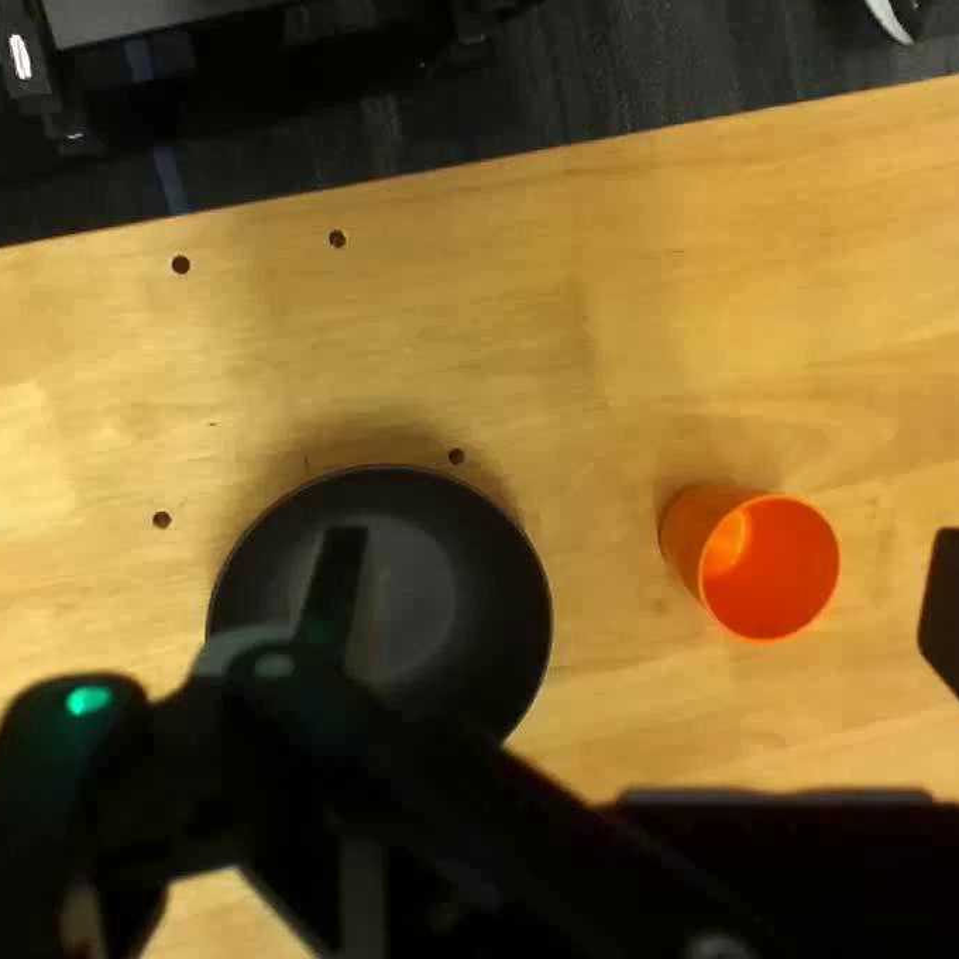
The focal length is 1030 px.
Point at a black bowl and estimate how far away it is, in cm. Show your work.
Position in the image: (449, 639)
Opposite edges: (251, 526), (551, 643)
Span in pixels = sqrt((551 - 251)^2 + (643 - 526)^2) = 322 px
Actual span ≈ 16.7 cm
Distance = focal length * actual span / span in pixels = 1030 * 16.7 / 322 = 53.4 cm
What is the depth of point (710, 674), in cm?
62.0
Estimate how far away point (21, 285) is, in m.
0.52
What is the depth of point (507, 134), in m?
1.32
